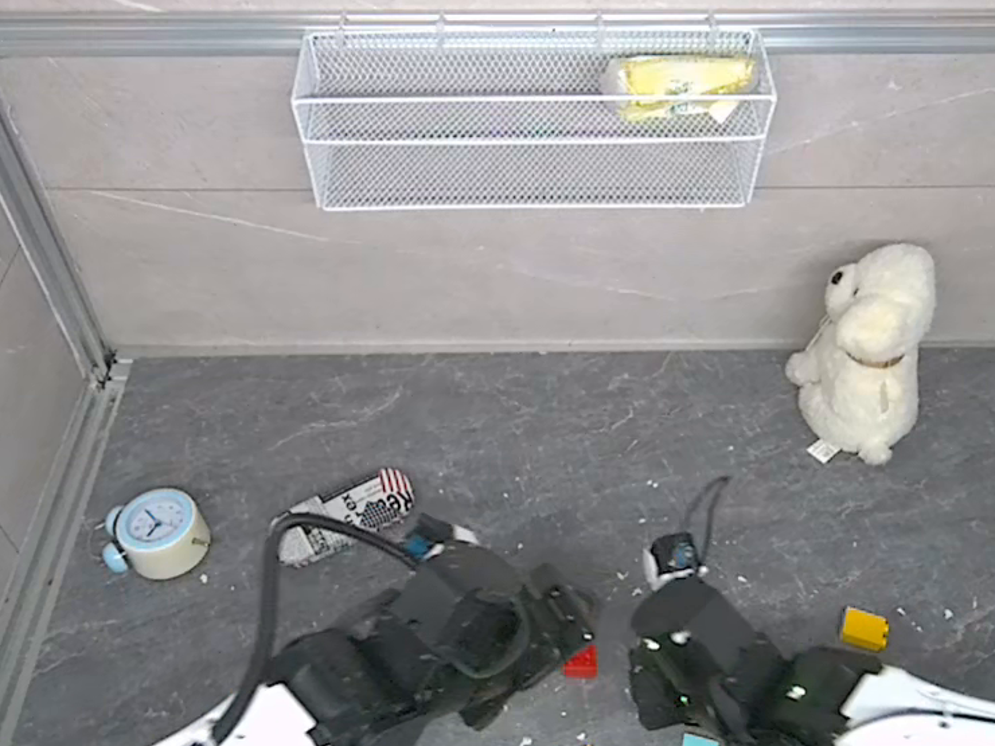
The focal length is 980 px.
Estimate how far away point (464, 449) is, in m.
1.137
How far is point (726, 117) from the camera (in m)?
0.912
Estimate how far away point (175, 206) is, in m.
1.104
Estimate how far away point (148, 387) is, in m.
1.198
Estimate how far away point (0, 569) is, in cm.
107.9
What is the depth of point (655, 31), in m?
0.910
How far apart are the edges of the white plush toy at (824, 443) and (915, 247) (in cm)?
23.1
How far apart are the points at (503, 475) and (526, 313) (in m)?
0.231
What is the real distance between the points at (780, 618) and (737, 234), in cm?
44.5
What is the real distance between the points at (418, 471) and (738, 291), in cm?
45.1
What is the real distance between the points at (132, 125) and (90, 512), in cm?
42.2
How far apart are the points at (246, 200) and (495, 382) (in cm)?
35.7
